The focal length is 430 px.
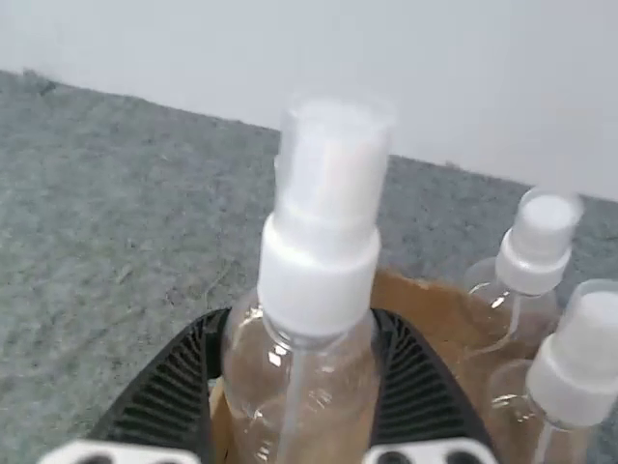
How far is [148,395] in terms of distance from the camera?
91 mm

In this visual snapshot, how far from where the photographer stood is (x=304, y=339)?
10.8 cm

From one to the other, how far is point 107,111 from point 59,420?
0.932 feet

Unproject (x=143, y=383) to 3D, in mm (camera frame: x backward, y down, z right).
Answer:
(-95, 33, -38)

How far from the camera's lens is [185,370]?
102 millimetres

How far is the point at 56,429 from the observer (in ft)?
0.77

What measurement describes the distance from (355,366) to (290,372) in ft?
0.06

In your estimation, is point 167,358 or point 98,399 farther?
point 98,399

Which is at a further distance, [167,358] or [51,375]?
[51,375]

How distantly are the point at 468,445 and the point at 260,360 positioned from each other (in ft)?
0.18

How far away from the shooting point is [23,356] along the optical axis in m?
0.26

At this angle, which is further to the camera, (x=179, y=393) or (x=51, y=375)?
(x=51, y=375)

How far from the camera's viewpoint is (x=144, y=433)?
8.2 centimetres

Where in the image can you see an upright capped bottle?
(311, 280)

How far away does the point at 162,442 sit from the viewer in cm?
8.2

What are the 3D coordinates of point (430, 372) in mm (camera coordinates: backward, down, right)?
(-100, 32, 26)

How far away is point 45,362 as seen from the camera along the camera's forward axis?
0.848ft

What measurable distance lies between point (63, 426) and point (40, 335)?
63 millimetres
